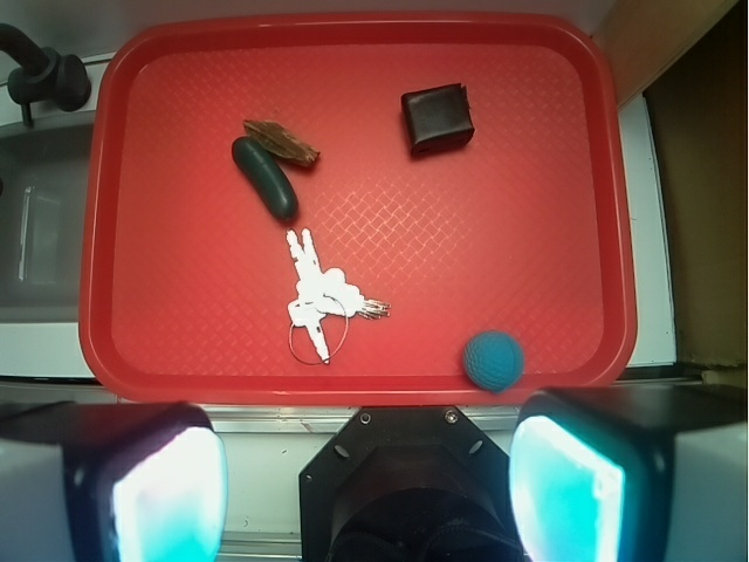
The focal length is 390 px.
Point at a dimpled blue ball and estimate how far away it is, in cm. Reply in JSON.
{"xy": [493, 356], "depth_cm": 26.5}
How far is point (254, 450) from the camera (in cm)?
29.7
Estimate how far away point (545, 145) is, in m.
0.300
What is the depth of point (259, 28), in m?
0.311
